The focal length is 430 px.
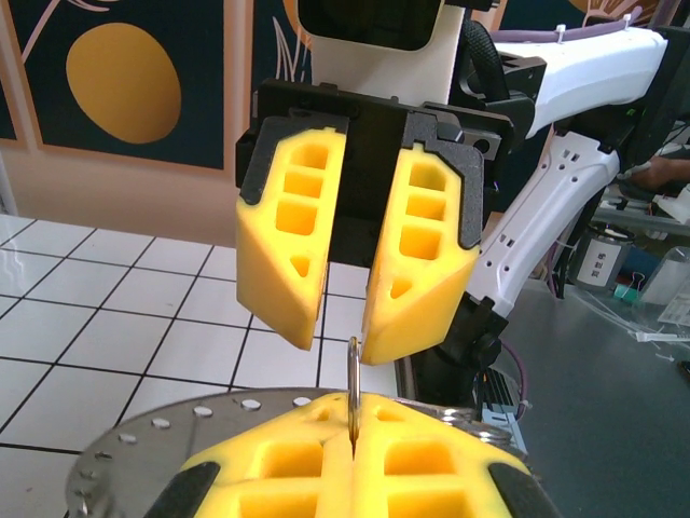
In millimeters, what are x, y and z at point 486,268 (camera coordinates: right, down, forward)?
(148, 7, 439)

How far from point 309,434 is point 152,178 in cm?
76.9

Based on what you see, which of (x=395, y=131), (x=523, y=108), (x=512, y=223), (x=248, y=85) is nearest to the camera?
(x=395, y=131)

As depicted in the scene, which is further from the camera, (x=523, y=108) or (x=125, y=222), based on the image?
(x=125, y=222)

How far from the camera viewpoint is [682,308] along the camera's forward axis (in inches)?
27.71

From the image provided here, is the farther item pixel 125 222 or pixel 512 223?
pixel 125 222

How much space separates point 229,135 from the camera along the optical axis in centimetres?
70.5

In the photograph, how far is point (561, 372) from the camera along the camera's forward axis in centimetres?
59.1

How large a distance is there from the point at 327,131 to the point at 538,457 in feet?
1.578

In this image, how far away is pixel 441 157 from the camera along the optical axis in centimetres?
13.0

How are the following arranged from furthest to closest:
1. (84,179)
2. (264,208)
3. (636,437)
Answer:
(84,179) → (636,437) → (264,208)

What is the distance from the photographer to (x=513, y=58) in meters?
0.284

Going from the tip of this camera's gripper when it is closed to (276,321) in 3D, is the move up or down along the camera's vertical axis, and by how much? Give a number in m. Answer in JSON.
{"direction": "up", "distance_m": 0.019}

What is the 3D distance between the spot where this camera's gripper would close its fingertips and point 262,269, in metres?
0.041

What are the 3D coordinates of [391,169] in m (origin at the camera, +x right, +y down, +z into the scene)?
(0.018, -0.033, 0.156)

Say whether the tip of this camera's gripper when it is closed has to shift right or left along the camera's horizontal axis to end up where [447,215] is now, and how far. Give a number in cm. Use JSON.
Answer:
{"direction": "right", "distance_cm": 2.7}

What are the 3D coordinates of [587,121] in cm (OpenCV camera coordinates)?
(23.5, -13.5, 40.7)

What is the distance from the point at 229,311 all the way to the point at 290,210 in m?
0.513

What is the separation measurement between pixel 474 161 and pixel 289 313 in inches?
2.91

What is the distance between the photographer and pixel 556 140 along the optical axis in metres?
0.425

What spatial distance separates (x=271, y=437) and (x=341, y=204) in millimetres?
109

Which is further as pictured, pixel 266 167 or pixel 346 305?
pixel 346 305

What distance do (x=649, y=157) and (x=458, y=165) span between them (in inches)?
15.73

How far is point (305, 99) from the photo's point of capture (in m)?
0.144

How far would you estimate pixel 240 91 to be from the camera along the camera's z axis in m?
0.667

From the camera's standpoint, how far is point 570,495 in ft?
1.437

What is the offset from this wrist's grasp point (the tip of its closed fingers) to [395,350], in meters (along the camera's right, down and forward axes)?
(0.012, -0.012, 0.013)
